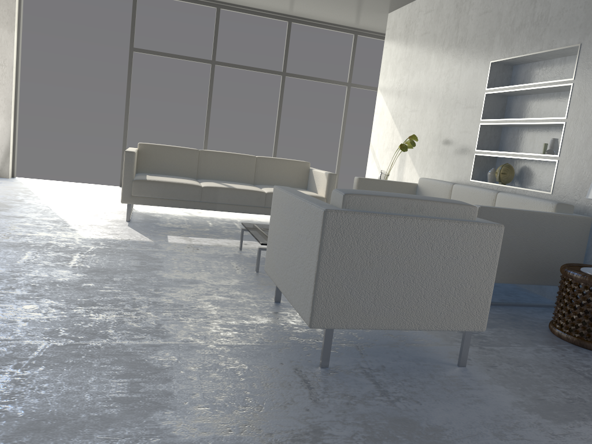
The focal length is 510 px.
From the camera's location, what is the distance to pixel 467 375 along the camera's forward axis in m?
2.00

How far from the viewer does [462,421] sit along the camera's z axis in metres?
1.63

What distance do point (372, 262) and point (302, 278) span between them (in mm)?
283

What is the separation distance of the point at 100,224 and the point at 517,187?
3.22 m

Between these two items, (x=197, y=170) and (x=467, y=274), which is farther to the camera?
(x=197, y=170)

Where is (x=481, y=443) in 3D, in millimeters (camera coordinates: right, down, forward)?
(548, 654, 1513)

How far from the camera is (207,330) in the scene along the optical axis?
2.12 meters

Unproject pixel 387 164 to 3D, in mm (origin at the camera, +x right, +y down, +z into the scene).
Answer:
(1052, -660, 5886)

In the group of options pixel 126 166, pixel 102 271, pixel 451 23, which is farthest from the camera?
pixel 451 23

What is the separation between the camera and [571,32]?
11.2 ft

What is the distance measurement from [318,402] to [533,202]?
7.57 feet

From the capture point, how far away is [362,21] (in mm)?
6670

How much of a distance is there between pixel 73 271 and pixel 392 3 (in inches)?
183

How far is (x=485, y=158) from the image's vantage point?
4.33 m

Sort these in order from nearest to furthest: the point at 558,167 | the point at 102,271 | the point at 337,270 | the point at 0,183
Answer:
the point at 337,270 < the point at 102,271 < the point at 558,167 < the point at 0,183

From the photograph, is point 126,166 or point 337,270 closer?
point 337,270

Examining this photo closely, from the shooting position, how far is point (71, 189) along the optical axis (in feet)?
19.2

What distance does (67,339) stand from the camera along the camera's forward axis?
74.1 inches

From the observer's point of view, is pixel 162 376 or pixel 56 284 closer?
pixel 162 376

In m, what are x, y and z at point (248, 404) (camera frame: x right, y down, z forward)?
(-0.14, 0.56, 1.57)

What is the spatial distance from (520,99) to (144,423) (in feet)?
12.7

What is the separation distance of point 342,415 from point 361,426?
0.07 meters

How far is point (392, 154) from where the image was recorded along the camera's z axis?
5.78m
